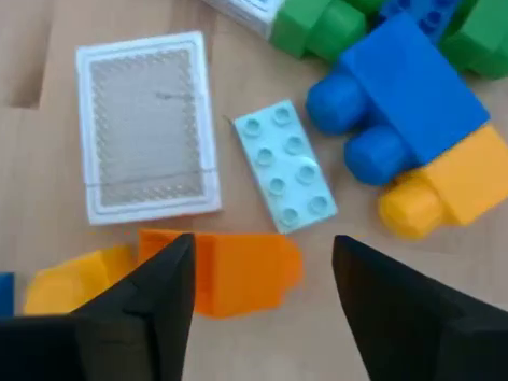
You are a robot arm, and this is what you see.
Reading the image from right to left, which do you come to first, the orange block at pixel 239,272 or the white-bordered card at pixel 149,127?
the orange block
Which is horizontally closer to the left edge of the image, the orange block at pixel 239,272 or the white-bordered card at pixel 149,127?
the white-bordered card
